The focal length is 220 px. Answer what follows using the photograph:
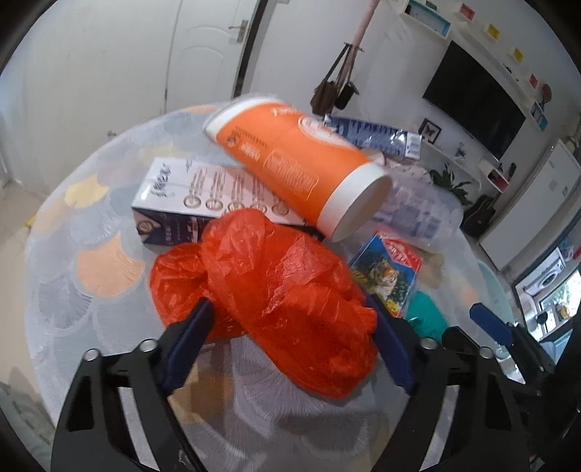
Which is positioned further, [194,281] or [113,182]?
[113,182]

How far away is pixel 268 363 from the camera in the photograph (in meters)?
0.12

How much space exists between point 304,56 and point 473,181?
187.0 centimetres

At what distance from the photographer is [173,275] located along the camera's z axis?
0.349 feet

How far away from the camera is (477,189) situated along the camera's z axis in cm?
160.5

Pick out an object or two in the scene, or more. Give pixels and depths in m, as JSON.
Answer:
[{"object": "white carton", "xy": [196, 189], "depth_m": 0.132}, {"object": "green wad", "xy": [425, 312], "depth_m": 0.151}, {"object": "crumpled orange bag", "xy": [269, 283], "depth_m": 0.096}]

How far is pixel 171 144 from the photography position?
0.666 feet

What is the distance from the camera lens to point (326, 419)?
0.342 feet

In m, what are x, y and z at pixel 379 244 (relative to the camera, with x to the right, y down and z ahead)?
(0.079, 0.004, 0.186)

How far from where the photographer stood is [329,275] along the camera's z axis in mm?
100

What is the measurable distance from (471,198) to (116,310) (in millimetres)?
2590

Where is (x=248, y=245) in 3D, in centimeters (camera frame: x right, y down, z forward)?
(-1.9, 0.2, 10.2)

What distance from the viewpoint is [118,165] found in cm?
16.2

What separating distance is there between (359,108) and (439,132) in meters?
0.71

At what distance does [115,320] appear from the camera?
9.9cm

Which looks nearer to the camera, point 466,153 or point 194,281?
point 194,281

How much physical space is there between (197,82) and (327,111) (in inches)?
42.04

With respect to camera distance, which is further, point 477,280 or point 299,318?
point 477,280
